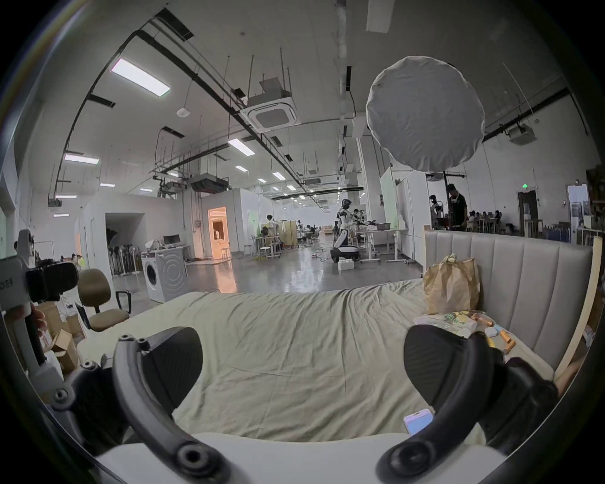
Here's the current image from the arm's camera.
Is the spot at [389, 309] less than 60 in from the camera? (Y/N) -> Y
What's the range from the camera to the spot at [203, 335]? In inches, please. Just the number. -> 26.9
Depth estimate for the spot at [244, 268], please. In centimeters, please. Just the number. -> 484.0
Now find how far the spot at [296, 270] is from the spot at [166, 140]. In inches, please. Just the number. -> 280.9
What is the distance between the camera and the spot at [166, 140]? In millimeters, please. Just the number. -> 4969
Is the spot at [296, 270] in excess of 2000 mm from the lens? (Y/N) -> Y
